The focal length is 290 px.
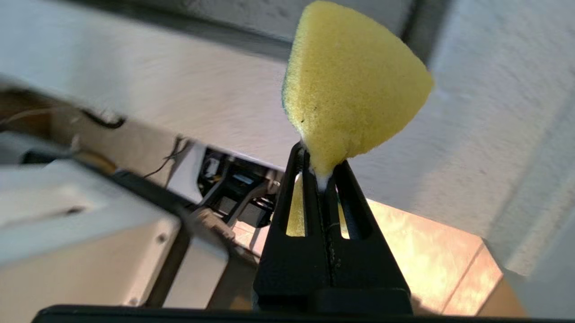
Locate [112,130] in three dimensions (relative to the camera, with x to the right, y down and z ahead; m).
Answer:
(-0.860, -0.152, 1.423)

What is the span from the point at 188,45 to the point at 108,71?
102 mm

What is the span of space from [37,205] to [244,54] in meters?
0.28

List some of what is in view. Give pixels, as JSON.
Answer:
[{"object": "sponge", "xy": [350, 85]}]

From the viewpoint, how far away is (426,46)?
0.26 metres

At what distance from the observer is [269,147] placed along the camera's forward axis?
0.28 meters

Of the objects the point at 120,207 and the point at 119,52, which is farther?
the point at 120,207

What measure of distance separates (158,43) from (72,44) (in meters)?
0.11

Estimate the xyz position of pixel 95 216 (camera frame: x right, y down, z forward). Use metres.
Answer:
(-0.202, 0.058, 0.304)

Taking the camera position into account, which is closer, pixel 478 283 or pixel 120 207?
pixel 120 207

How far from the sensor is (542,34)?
0.21 m

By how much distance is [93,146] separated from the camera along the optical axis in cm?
147.0

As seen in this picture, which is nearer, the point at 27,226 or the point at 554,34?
the point at 554,34

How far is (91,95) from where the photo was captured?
0.32 meters

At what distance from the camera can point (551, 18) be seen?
20.5 cm

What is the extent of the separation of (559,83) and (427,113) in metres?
0.09

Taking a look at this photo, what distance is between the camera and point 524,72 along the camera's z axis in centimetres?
21.5

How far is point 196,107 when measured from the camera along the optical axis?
0.954ft
